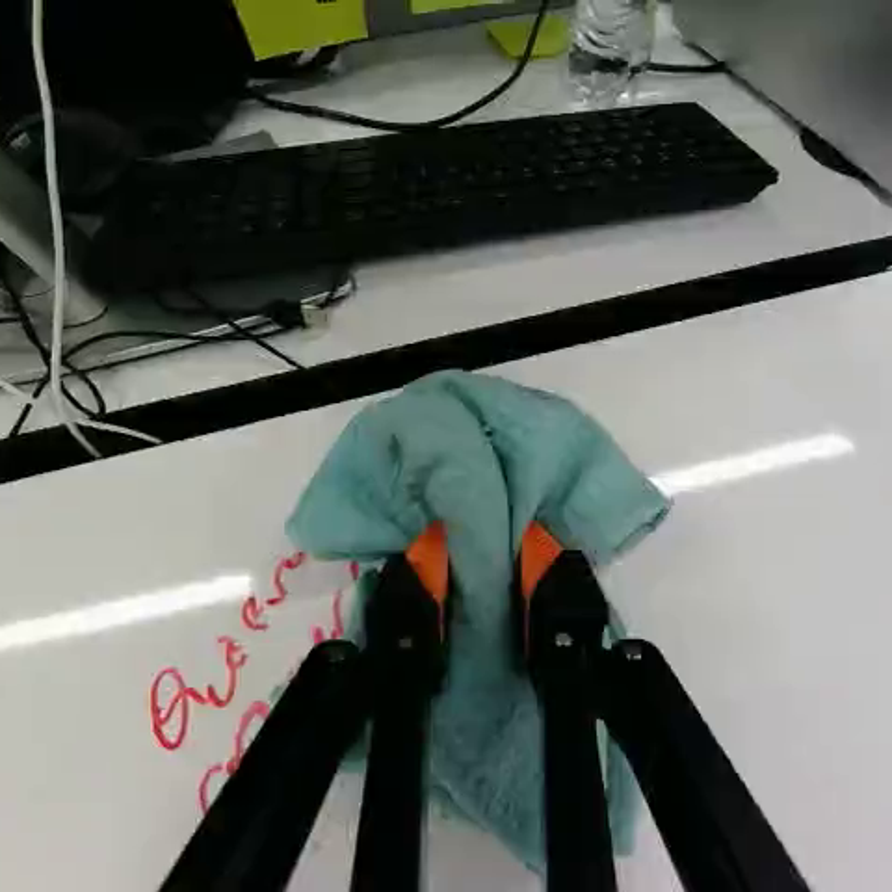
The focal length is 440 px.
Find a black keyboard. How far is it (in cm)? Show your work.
Pixel: (446, 196)
Opposite edges: (96, 233), (754, 150)
Span in pixels = sqrt((754 - 96)^2 + (233 - 150)^2) = 663 px
True span: about 43.6 cm
Depth = focal length * true span / span in pixels = 440 * 43.6 / 663 = 28.9 cm
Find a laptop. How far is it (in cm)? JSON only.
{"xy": [891, 84], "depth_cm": 27.7}
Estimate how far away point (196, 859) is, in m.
0.079
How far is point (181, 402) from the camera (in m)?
0.256
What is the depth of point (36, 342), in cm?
24.3
